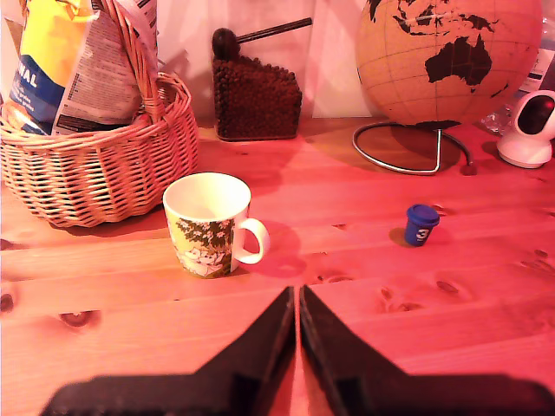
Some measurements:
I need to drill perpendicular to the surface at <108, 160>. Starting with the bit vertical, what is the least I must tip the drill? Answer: roughly 87 deg
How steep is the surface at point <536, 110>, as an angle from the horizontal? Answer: roughly 79 deg
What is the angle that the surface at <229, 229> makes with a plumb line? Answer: roughly 1 deg
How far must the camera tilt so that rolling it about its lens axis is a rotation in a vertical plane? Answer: roughly 36 deg
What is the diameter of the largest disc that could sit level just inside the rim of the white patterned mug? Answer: roughly 78 millimeters
